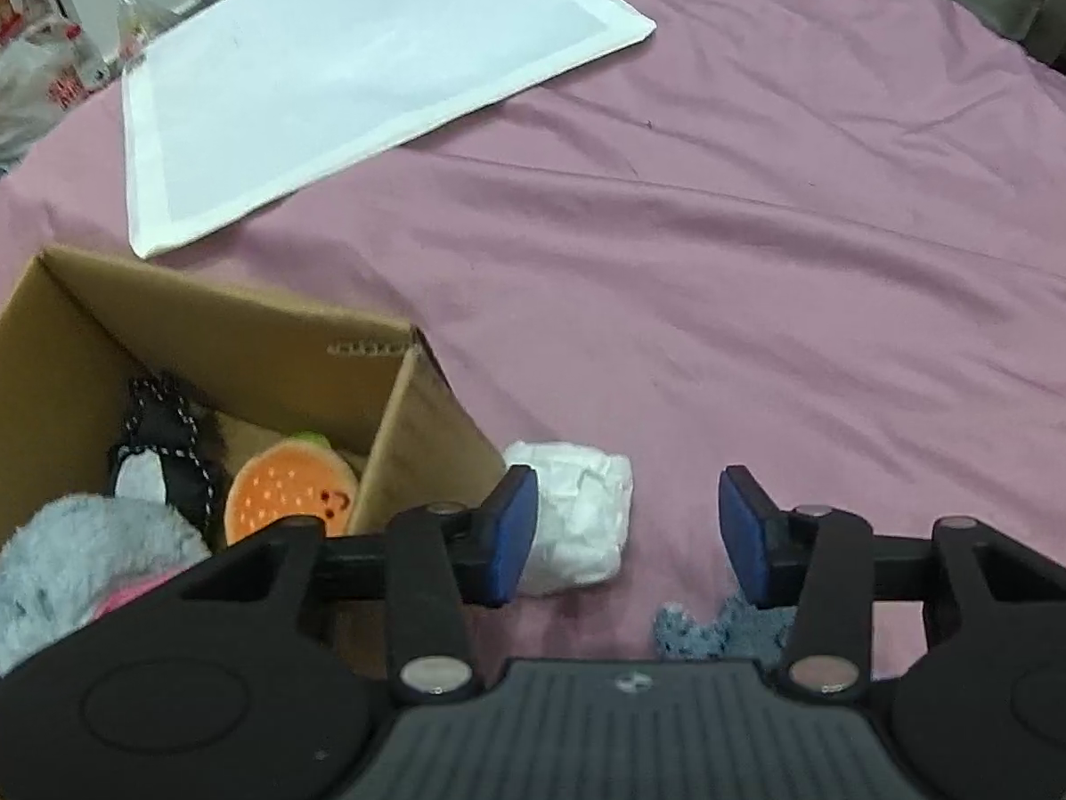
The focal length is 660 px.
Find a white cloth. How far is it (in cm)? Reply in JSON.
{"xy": [585, 485], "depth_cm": 18.1}
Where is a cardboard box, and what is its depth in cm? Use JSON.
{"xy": [66, 309], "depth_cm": 16.4}
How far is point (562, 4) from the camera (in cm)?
35.5
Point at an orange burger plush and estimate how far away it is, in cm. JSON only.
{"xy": [298, 477], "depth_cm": 17.2}
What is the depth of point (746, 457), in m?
0.218
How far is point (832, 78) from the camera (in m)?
0.335
